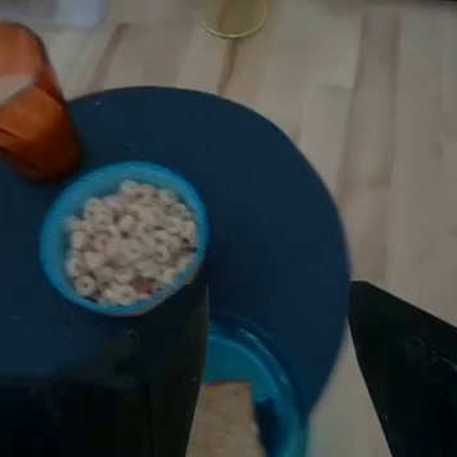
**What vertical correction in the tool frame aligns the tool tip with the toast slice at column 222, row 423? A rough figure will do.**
Down 17 centimeters.

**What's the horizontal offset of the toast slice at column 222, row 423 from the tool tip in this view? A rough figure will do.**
Left 3 centimeters.

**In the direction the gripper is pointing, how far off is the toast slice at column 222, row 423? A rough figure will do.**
Approx. 13 centimeters.

